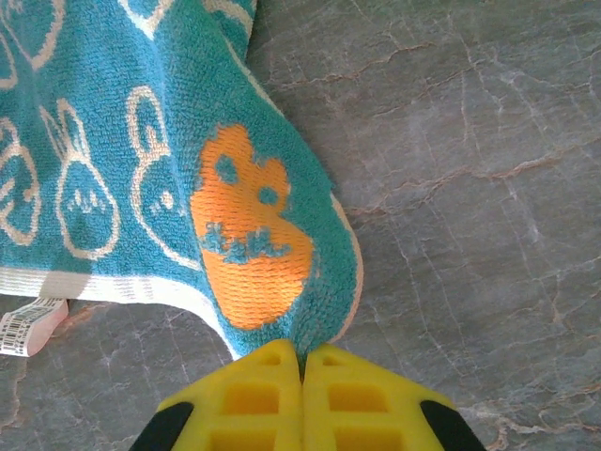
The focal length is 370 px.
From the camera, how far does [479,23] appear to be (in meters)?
0.13

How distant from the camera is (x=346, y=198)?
0.14 meters

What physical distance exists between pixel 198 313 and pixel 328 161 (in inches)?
3.27

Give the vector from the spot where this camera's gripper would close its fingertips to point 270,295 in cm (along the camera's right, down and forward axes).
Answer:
(-1.0, -1.5, 1.0)

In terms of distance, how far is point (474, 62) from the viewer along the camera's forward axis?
132 mm

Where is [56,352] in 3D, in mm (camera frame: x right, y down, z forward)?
(-122, 64, 180)

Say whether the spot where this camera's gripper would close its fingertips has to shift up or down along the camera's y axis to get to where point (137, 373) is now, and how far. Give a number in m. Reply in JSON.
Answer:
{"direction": "down", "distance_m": 0.034}

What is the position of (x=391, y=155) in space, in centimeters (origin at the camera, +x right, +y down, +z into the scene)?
(3.3, -2.5, 14.0)

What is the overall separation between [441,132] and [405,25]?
0.04 meters

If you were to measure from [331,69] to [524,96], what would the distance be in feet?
0.23

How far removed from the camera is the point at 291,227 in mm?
112

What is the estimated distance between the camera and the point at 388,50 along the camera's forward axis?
140 mm

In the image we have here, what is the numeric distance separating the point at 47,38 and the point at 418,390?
200mm

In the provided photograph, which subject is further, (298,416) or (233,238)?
(233,238)

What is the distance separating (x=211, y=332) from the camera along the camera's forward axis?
0.16m

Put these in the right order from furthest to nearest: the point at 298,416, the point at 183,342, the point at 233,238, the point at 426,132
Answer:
the point at 183,342 → the point at 426,132 → the point at 233,238 → the point at 298,416

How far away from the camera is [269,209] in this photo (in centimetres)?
11.3

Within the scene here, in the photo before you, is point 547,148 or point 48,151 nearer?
point 547,148

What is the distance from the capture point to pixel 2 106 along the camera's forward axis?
0.17 meters

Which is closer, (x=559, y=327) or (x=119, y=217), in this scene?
(x=559, y=327)

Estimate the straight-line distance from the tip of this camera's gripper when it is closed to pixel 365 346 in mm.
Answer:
54

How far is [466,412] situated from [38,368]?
0.20m

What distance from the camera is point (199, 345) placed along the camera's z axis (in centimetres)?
15.9

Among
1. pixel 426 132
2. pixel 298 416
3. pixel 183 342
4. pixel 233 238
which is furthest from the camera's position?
pixel 183 342

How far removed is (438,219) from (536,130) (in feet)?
0.15

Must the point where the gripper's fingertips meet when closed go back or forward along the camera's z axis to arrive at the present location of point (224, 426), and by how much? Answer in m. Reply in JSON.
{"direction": "back", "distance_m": 0.035}

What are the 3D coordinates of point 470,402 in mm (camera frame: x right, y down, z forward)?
(60, 65, 131)
